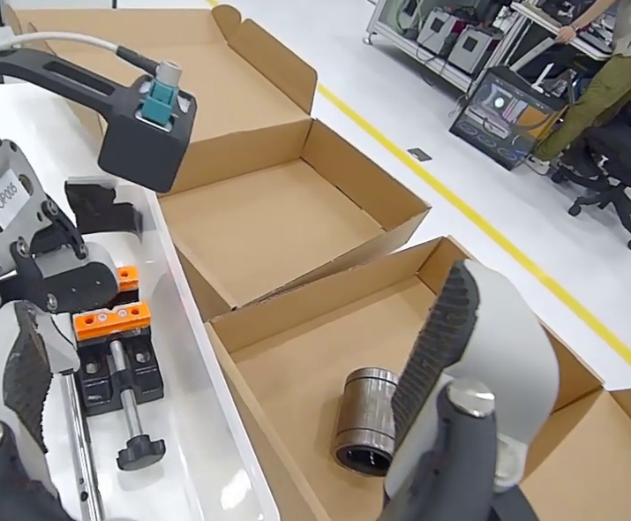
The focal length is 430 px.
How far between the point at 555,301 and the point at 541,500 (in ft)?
6.362

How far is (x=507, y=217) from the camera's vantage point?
7.879 feet

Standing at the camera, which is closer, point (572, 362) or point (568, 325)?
point (572, 362)

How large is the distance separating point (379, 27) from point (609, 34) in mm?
1555

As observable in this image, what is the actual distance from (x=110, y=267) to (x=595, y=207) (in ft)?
10.469

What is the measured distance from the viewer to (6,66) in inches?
6.52

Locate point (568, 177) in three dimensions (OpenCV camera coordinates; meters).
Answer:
(1.593, -0.526, 2.910)

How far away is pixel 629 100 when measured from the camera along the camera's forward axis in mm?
2535

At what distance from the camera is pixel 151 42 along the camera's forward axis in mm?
582

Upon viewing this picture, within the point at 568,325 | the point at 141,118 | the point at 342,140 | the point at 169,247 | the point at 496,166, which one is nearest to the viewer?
the point at 141,118

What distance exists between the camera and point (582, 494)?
0.331 metres

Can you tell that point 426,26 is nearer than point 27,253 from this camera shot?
No

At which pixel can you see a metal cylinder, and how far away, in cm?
(363, 421), 32.4 cm

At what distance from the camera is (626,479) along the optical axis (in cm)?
35.9

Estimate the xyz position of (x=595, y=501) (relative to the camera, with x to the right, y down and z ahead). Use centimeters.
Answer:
(21.1, 18.2, 33.2)

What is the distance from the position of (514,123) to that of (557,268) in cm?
101.9

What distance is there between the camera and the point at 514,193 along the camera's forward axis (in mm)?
2609

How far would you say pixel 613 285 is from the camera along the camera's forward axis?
2.289 m
